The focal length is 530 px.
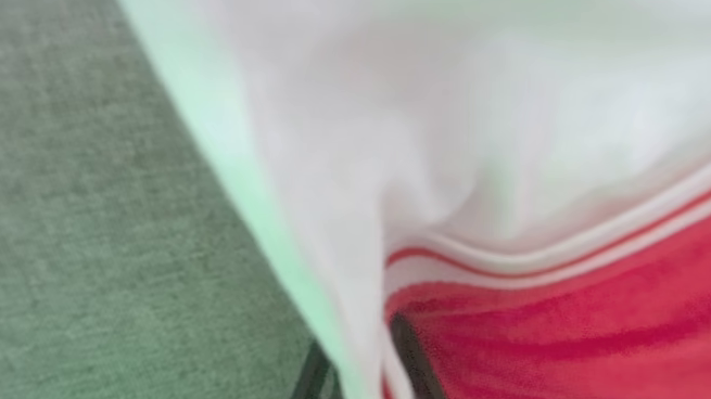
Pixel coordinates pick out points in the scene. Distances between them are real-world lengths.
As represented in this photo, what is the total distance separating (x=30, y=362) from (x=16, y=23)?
5.6 cm

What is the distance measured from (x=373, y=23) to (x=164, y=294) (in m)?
0.055

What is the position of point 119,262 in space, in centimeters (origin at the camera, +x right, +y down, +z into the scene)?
(-3.9, 1.1, 8.9)

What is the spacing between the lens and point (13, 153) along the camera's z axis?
86 mm

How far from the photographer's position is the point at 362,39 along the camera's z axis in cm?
7.9

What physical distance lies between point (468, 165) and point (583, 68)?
0.90 inches

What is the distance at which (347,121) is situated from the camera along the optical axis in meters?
0.080

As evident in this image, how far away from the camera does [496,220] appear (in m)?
0.084

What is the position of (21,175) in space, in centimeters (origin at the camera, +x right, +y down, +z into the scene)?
(-5.4, -0.4, 8.7)

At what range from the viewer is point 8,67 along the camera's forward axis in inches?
3.36

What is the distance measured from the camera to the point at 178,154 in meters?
0.088

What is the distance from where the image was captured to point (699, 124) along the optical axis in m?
0.085

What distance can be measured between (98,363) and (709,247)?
10.7 cm

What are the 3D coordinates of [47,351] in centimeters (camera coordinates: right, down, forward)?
(-5.3, 2.6, 9.0)

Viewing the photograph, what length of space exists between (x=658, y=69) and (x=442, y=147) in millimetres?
36

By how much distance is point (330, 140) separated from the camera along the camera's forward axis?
80 millimetres

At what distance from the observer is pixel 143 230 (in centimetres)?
8.9

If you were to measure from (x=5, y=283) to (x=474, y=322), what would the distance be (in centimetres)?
7.9
